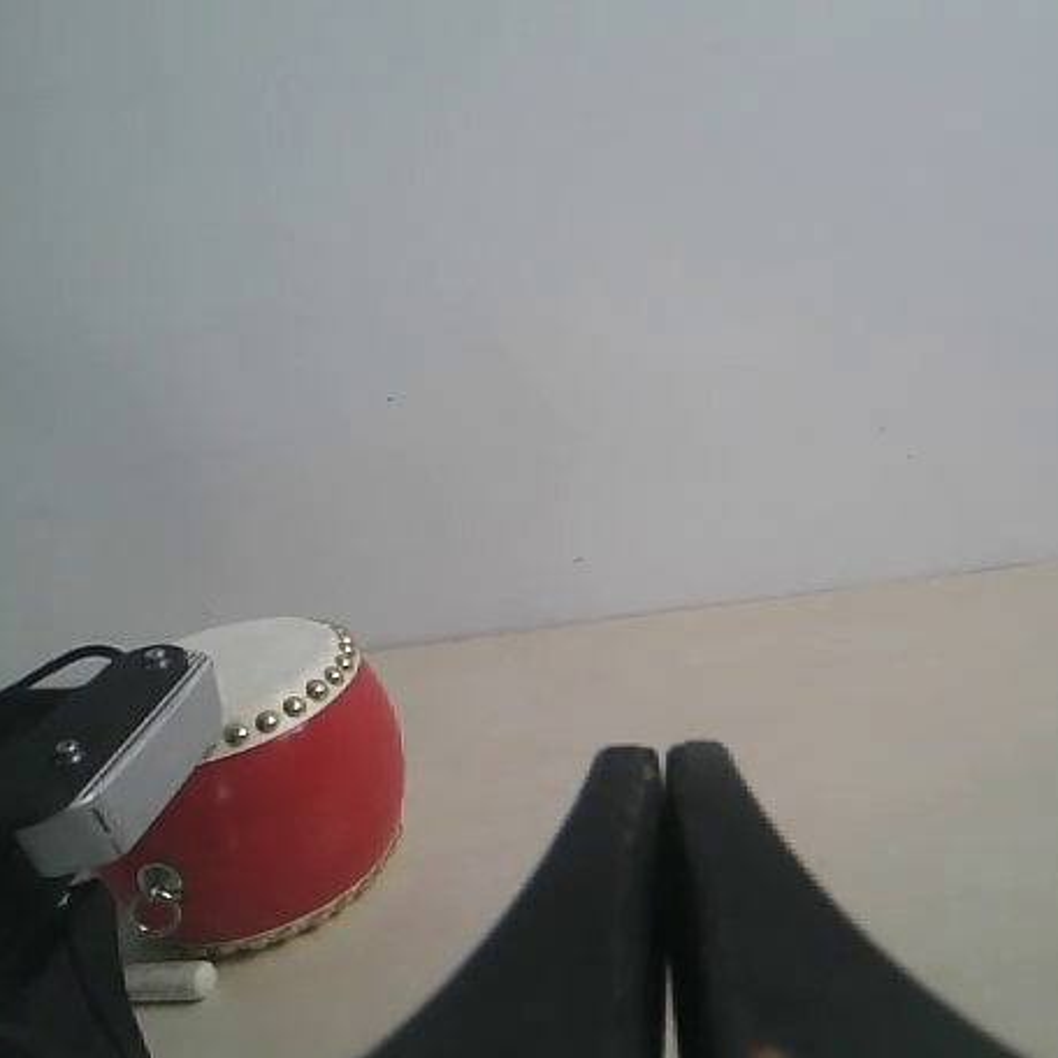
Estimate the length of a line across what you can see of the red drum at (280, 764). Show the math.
Actual size ≈ 14.0 cm
Endpoints: (217, 951), (329, 624)
Apparent size = √((329 - 217)² + (951 - 624)²) = 346 px
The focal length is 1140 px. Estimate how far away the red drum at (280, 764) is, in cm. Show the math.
Depth = focal length · actual size / apparent size = 1140 · 14.0 / 346 = 46.1 cm
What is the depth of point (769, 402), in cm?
65.3
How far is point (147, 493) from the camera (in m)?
0.690
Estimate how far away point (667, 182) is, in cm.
60.3
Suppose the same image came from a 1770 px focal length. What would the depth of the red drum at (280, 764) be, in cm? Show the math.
Depth = focal length · actual size / apparent size = 1770 · 14.0 / 346 = 71.6 cm
